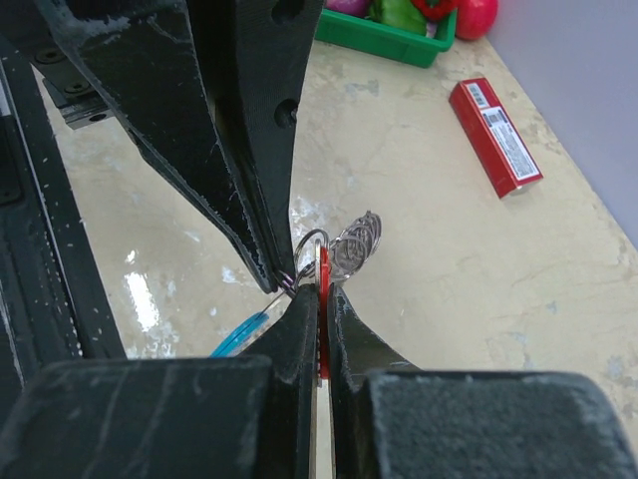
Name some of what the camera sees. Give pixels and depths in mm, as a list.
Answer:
- keys [357,247]: 183 mm

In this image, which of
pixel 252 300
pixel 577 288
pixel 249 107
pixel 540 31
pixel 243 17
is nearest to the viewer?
pixel 243 17

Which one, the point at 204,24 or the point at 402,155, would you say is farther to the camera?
the point at 402,155

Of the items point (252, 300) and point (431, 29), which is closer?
point (252, 300)

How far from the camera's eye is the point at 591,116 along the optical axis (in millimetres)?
573

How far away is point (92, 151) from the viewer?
0.523m

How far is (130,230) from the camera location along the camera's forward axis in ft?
1.627

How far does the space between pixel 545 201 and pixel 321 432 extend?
592mm

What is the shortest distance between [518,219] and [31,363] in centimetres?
64.9

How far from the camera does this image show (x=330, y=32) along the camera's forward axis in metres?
0.606

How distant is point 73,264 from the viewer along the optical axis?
47.5 centimetres

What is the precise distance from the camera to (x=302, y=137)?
571 mm

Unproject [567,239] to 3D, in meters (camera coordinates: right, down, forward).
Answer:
(0.355, -0.008, 0.573)

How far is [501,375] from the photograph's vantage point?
0.033m

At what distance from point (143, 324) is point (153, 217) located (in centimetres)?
13.8

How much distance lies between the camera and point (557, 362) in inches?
20.11

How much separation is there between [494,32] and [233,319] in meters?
0.636

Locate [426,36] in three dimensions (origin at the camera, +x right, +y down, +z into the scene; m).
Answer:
(0.159, -0.335, 0.624)
